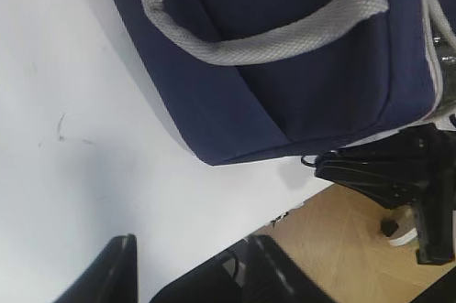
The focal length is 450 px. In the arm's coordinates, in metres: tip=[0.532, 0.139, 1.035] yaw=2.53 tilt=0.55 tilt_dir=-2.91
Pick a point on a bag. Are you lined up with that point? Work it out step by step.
Bag: pixel (294, 63)
Spot straight below the gripper: (67, 197)
Gap right in the image ≈ 0.099 m
Gap up in the image ≈ 0.084 m
Image right, in the arm's axes = (cos(yaw), sin(yaw)) = (cos(2.53), sin(2.53)) = (-0.819, 0.574)
Image up, in the arm's axes = (-sin(yaw), cos(yaw)) = (-0.574, -0.819)
Move = gap right · image right + gap up · image up = 0.099 · (-0.819, 0.574) + 0.084 · (-0.574, -0.819) = (-0.129, -0.012) m
Target = tip + move = (0.532, 0.139) + (-0.129, -0.012) = (0.403, 0.127) m
Length of the move = √((-0.129)² + (-0.012)²) = 0.130 m
Lined up (within 0.02 m)? 0.130 ≥ 0.02, so no
